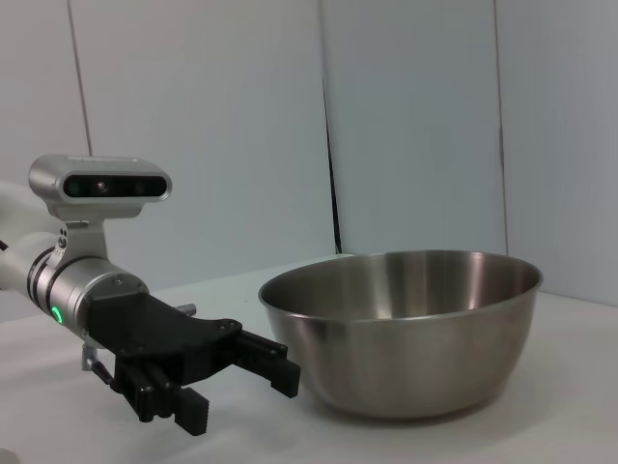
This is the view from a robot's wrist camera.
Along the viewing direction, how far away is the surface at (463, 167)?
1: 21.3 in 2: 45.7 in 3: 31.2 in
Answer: 3
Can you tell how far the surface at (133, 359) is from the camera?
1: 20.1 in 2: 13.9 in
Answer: 2
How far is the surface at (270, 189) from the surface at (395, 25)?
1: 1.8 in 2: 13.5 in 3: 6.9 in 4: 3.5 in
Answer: 2
